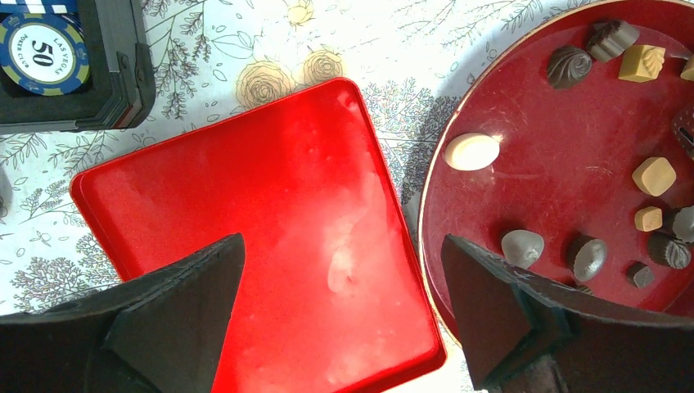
[request] L/R offset to the plate at pixel column 577, row 134 from the tips in inches?
[reply] right by 7.1 inches
[request] Which is closer to the end-of-arm tool, the black case at pixel column 111, row 102 or the blue-edged poker chip at pixel column 44, row 60?
[reply] the black case
[request] How big is the sideways gap from the hand to the red lid at pixel column 273, row 176, and which way in inches?
[reply] left by 2.0 inches
[request] How much distance separates the camera from the plate at pixel column 577, row 134 in inches?
[reply] 10.7 inches
